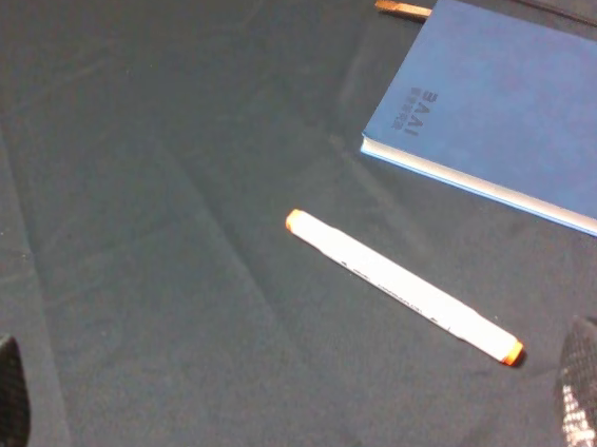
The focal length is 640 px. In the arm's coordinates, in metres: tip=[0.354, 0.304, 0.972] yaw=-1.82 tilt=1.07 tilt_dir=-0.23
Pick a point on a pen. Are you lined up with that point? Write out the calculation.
Pen: at (402, 289)
Spot straight below the gripper: below the picture
Offset right in the picture: about 0.073 m
Offset up in the picture: about 0.148 m
Picture right, in the arm's axes = (cos(yaw), sin(yaw)) = (cos(-1.82), sin(-1.82)) = (-0.247, -0.969)
Picture up, in the arm's axes = (-sin(yaw), cos(yaw)) = (0.969, -0.247)
Move = offset right * picture right + offset up * picture up = 0.073 * (-0.247, -0.969) + 0.148 * (0.969, -0.247) = (0.125, -0.107) m
Target = tip + move = (0.354, 0.304) + (0.125, -0.107) = (0.479, 0.197) m
Length of the move = sqrt(0.125^2 + (-0.107)^2) = 0.165 m
Lined up (within 0.02 m)? 0.165 >= 0.02, so no
